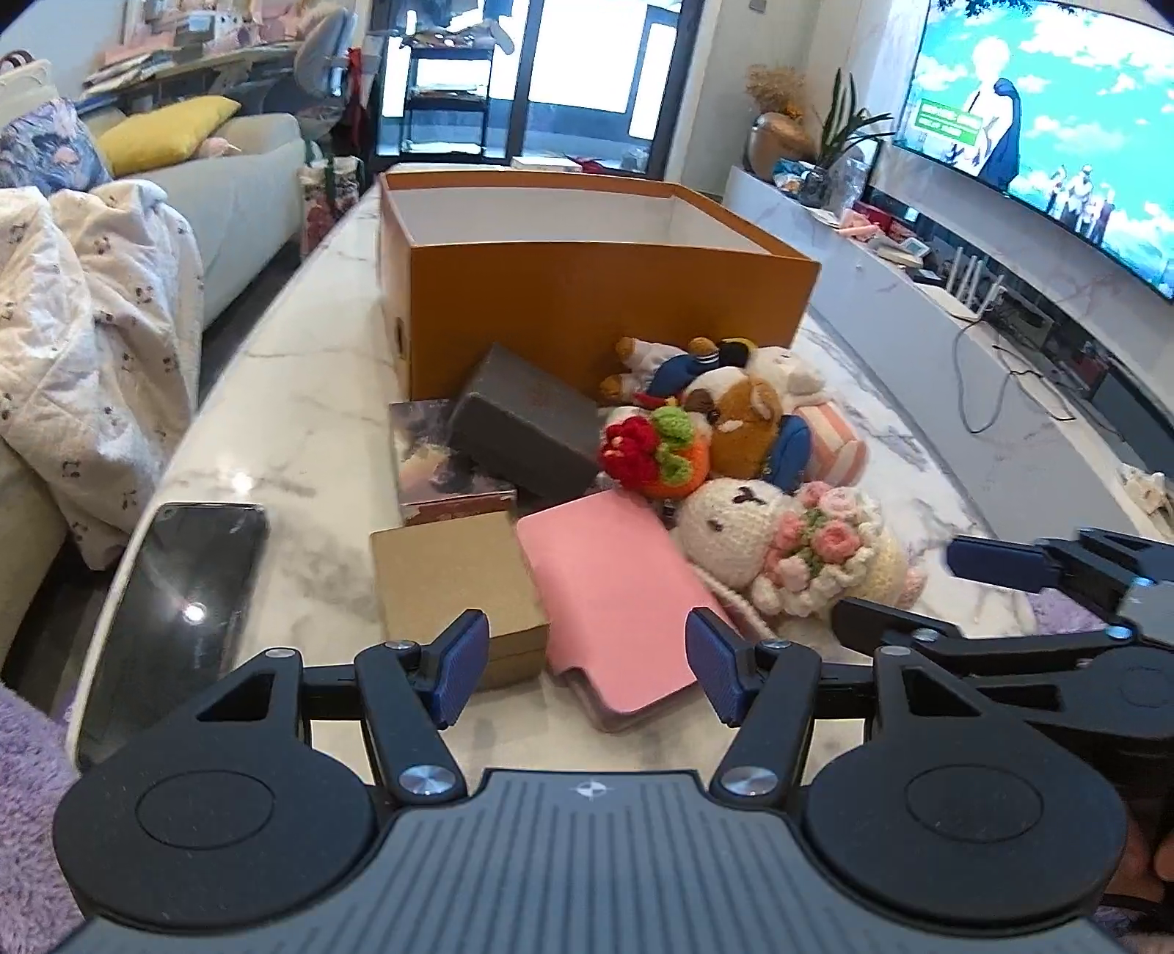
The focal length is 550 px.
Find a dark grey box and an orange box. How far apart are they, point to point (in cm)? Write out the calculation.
Dark grey box: pixel (519, 422), depth ~ 25.7 cm
Orange box: pixel (552, 266), depth ~ 29.2 cm
Offset across the image ~ 9.5 cm
Depth offset = 29.2 - 25.7 = 3.5 cm
Straight-line distance = sqrt(offset across the image**2 + depth offset**2) = sqrt(9.5**2 + 3.5**2) = 10.1 cm
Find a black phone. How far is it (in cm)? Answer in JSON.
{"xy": [177, 624], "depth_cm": 19.6}
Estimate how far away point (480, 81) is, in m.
2.132
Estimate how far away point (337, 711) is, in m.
0.087
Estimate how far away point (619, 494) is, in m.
0.272
